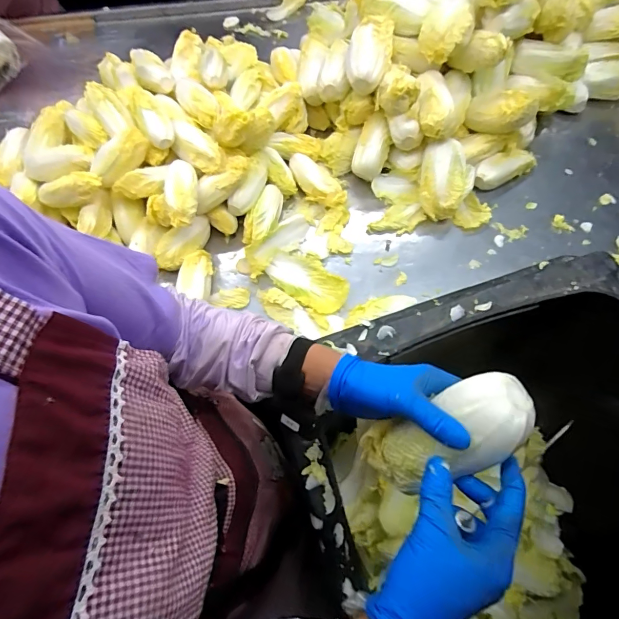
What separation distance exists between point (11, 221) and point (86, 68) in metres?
1.05

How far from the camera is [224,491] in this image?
0.39m

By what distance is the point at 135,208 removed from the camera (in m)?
0.75

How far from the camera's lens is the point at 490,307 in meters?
0.58

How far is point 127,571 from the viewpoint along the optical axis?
0.22m

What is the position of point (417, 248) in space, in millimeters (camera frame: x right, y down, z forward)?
(225, -127, 819)

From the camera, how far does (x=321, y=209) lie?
32.88 inches

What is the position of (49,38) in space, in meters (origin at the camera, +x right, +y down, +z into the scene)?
(-0.728, -0.760, 1.106)

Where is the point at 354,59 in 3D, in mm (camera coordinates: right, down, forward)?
(88, -491, 774)

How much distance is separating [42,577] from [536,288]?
0.65m

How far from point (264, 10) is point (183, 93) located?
61.0cm

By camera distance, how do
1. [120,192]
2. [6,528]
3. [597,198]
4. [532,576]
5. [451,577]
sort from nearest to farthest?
[6,528], [451,577], [120,192], [532,576], [597,198]

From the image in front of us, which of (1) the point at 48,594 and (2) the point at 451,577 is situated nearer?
(1) the point at 48,594

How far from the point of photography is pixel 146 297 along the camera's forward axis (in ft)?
1.22

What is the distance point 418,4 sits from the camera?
82.6 cm

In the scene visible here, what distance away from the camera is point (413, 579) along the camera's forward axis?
28.0 centimetres

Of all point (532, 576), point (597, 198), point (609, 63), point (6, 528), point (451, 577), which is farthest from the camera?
point (609, 63)

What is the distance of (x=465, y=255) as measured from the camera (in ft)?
2.68

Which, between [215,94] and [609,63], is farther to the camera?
[609,63]

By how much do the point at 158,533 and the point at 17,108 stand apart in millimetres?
1132

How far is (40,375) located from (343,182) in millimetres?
780

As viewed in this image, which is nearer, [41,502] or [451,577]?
[41,502]

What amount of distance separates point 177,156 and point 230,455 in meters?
0.58
